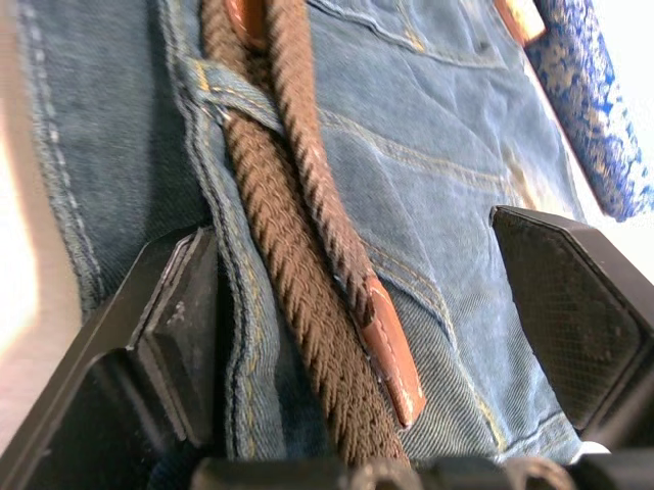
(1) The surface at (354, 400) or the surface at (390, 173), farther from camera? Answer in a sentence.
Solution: Between the surface at (354, 400) and the surface at (390, 173), the greater distance from the camera belongs to the surface at (390, 173).
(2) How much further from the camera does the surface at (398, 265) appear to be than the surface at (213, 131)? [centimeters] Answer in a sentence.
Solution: Measured from the camera, the surface at (398, 265) sits behind the surface at (213, 131) by 4.8 cm.
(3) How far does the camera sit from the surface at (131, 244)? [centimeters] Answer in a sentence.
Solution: The camera sees the surface at (131, 244) at a depth of 8.7 cm.
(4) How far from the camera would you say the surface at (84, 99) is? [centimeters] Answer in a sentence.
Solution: The surface at (84, 99) appears at a camera distance of 8.9 cm.
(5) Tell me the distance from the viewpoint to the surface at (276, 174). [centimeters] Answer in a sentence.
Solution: Relative to the camera, the surface at (276, 174) sits at a depth of 9.9 cm.
